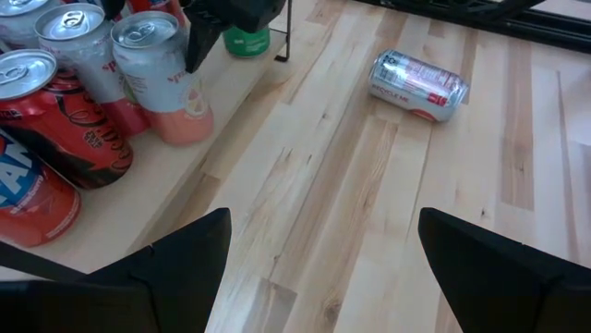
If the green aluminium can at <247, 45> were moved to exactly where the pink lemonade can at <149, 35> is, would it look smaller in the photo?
no
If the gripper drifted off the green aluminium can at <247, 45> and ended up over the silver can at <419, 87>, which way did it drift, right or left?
right
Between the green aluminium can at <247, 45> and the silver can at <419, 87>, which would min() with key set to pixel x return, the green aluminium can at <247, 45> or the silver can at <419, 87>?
the green aluminium can
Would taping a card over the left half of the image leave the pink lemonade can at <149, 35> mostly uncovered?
no
